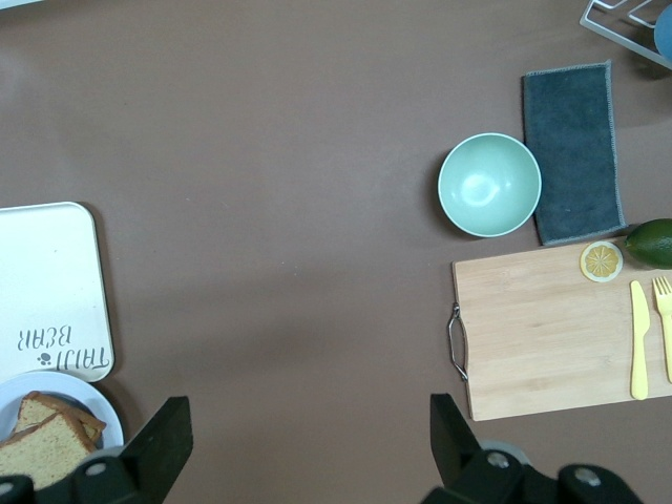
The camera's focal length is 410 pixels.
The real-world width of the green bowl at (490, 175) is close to 13 cm.
